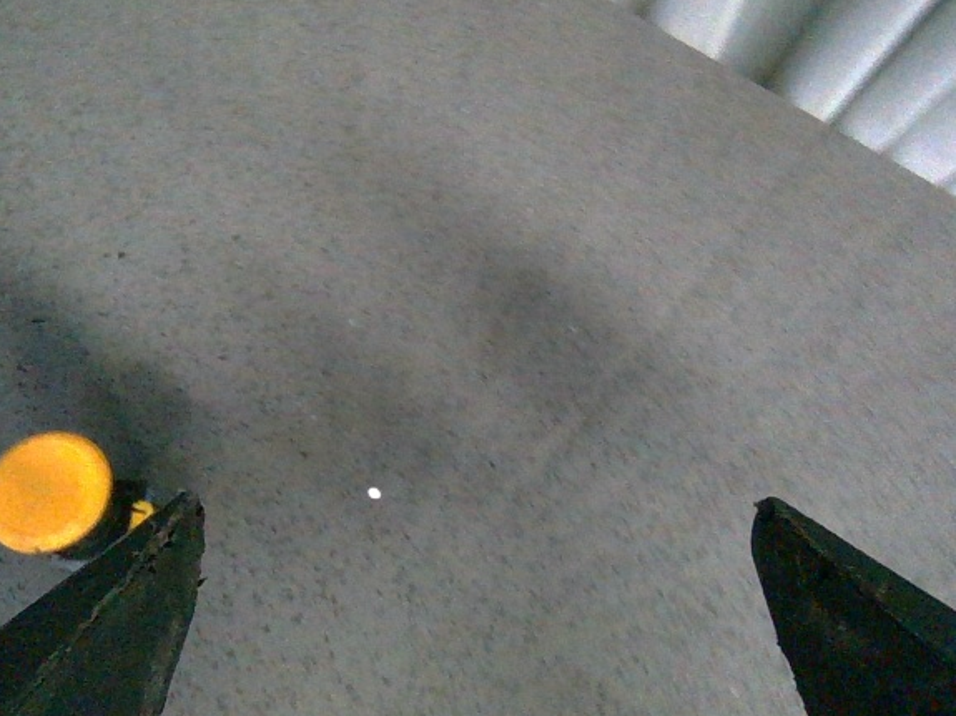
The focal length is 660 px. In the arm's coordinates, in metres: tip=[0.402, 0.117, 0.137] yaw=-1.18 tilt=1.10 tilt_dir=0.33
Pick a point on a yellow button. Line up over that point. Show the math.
Yellow button: pixel (49, 490)
Where the gripper would land: (381, 678)
Gap right in the image ~ -0.112 m
Gap up in the image ~ 0.042 m
Image right, in the arm's axes = (cos(yaw), sin(yaw)) = (cos(-1.18), sin(-1.18)) = (0.381, -0.925)
Image up, in the arm's axes = (-sin(yaw), cos(yaw)) = (0.925, 0.381)
Move = gap right * image right + gap up * image up = -0.112 * (0.381, -0.925) + 0.042 * (0.925, 0.381) = (-0.004, 0.120) m
Target = tip + move = (0.402, 0.117) + (-0.004, 0.120) = (0.398, 0.237) m
Distance to move = sqrt((-0.004)**2 + 0.120**2) = 0.120 m
Lined up before moving (within 0.02 m)? 0.120 >= 0.02, so no
